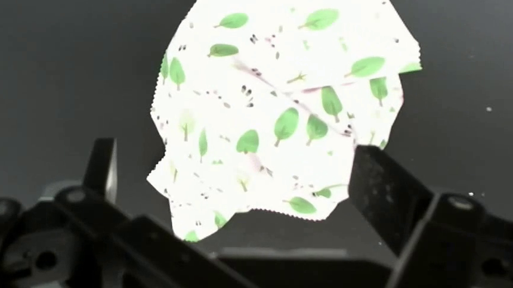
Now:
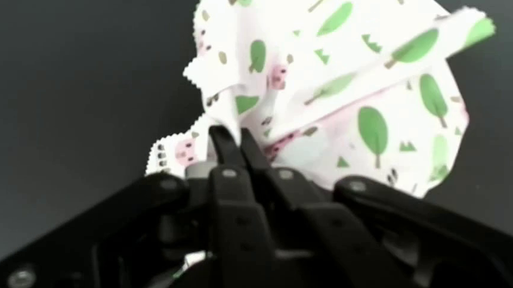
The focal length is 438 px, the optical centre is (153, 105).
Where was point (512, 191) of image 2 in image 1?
[439, 160]
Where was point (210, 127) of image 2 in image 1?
moved
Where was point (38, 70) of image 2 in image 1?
[65, 85]
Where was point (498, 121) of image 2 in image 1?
[423, 108]
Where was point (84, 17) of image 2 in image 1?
[97, 43]
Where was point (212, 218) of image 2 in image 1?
on the gripper
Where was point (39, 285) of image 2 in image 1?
on the gripper
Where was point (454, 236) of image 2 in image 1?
on the gripper
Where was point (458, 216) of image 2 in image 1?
on the gripper
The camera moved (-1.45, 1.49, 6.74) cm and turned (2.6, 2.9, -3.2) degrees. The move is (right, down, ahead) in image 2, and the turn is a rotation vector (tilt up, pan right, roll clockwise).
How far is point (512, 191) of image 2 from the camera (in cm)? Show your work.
Match in image 1: (439, 160)
Lens distortion: small
Corrected for the turn = (439, 160) rotated by (-2.6, -2.9, 3.2) degrees = (406, 193)
Parallax in x = 406 - 512 = -106 px
Pixels from centre = 406 - 153 = 253 px
Depth = (focal length · move right - pixels from centre · move ahead) / parallax = (438 · (-1.45) - 253 · 6.74) / (-106) = (-635.1 - 1705.22) / (-106) = -2340.32 / (-106) = 22.1 cm
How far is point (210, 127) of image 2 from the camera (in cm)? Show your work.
Match in image 1: it moved, so can't triangulate
Estimated depth ≈ 16.6 cm
